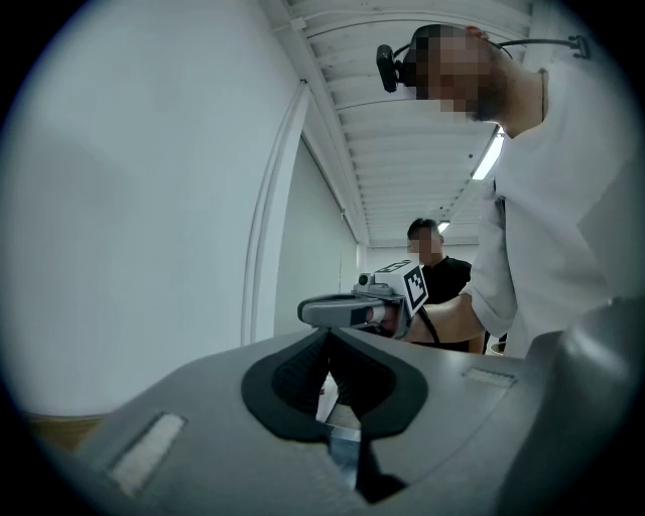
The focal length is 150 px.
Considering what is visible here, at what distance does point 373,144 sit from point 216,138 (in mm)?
2042

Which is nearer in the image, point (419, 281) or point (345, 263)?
point (419, 281)

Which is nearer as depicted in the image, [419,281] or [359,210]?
[419,281]

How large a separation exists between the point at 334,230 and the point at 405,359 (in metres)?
2.344

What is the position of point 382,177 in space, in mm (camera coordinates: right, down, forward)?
(973, -1300, 2318)

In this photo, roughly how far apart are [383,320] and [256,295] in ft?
1.324

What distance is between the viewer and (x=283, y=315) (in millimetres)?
1049

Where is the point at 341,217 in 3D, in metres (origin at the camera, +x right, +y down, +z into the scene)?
(0.314, -0.719, 2.842)

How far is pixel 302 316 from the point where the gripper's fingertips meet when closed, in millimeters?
58

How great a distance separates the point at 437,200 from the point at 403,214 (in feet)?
2.779

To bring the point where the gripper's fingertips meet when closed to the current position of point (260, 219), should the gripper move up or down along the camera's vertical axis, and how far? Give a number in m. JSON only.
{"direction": "up", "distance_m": 0.182}

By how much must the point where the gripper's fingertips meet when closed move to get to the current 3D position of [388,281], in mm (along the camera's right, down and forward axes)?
(86, -14, 103)

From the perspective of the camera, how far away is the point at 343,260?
2.777 metres

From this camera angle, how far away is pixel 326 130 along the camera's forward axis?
133.3 cm

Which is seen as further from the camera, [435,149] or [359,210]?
[359,210]

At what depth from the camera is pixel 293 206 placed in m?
1.251

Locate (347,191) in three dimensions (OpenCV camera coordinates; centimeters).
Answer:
(38.3, -107.2, 246.6)

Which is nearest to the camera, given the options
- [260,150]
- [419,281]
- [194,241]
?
[419,281]

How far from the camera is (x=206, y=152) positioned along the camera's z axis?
0.305 meters

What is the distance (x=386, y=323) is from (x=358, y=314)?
0.061 meters

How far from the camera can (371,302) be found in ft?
0.599

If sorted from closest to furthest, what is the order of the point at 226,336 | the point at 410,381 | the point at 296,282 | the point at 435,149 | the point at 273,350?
1. the point at 410,381
2. the point at 273,350
3. the point at 226,336
4. the point at 296,282
5. the point at 435,149

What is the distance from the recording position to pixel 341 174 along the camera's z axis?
206.5cm

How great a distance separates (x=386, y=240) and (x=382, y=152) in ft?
10.751

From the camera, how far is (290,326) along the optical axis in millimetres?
1120

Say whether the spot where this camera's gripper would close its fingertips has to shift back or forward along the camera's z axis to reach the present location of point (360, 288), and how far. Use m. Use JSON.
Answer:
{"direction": "forward", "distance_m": 0.136}

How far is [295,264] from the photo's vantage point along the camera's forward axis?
4.118ft
